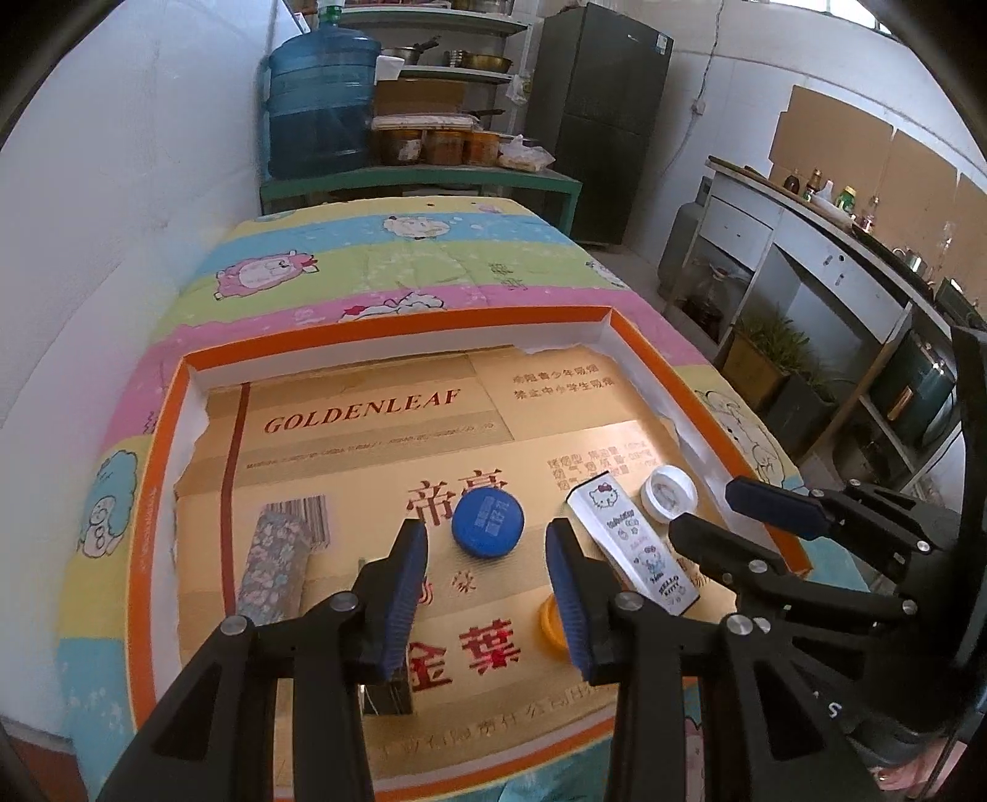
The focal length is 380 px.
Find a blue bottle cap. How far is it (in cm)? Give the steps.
Pixel: (488, 519)
Opposite edges: (451, 522), (523, 522)
Size in the image = 523 - 451 = 72 px
Real size ≈ 2.9 cm
Depth = focal length × real size / size in the image = 380 × 2.9 / 72 = 15.3 cm
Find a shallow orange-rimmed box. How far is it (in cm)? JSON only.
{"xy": [604, 329], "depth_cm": 26.9}
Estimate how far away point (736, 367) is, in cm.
110.6
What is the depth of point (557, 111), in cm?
133.7
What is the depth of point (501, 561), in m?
0.154
